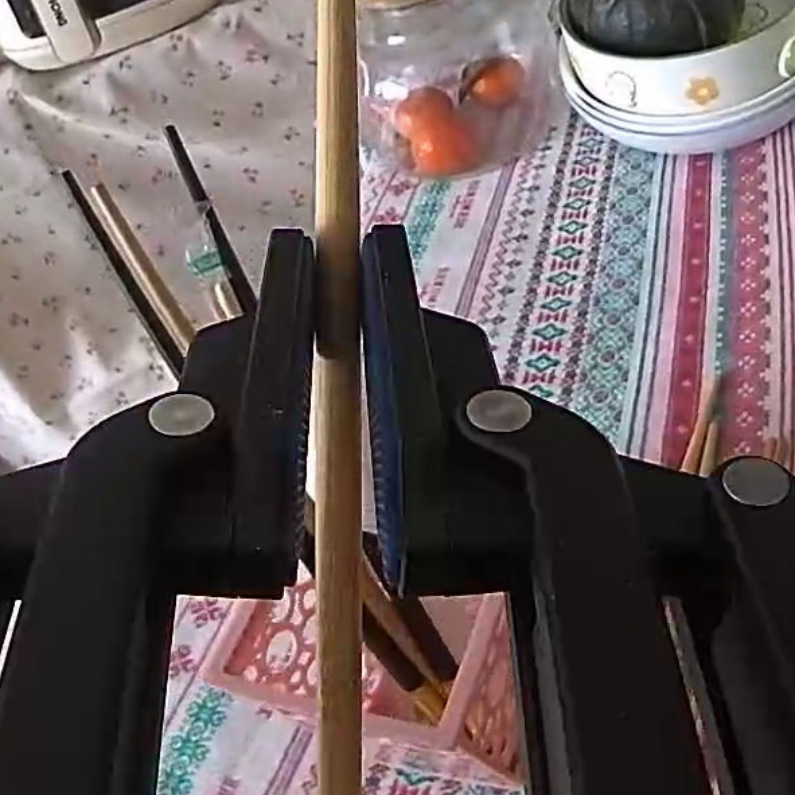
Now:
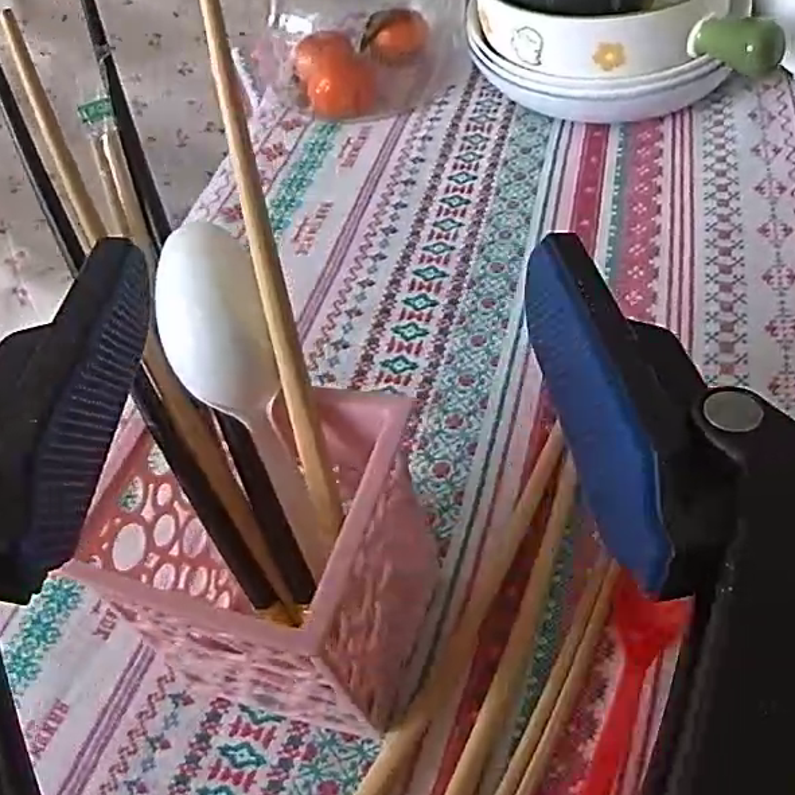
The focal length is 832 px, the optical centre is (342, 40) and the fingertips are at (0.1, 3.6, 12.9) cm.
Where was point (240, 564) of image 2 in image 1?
[384, 654]
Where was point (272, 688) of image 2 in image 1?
[422, 759]
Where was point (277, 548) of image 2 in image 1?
[418, 637]
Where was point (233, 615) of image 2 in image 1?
[377, 714]
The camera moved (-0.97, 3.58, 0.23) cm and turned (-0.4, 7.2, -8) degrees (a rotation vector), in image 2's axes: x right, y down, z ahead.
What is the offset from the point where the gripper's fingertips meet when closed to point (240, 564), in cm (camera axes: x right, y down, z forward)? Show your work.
Match in image 1: (384, 654)
Lens distortion: too large to triangulate
Depth ≈ 20.0 cm
Right of the camera ≈ -2.9 cm
Down from the camera ≈ 14.8 cm
Offset = (right, down, depth) - fingertips = (-2.9, 14.8, 20.0) - (0.1, 3.6, 12.9) = (-3.0, 11.2, 7.1) cm
Between the fingers? no
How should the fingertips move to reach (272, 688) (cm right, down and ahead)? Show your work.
Match in image 1: (422, 759)
Lens distortion: too large to triangulate
Depth ≈ 17.9 cm
Right of the camera ≈ -2.0 cm
Down from the camera ≈ 18.0 cm
Offset = (right, down, depth) - fingertips = (-2.0, 18.0, 17.9) - (0.1, 3.6, 12.9) = (-2.1, 14.4, 5.0) cm
Between the fingers? no
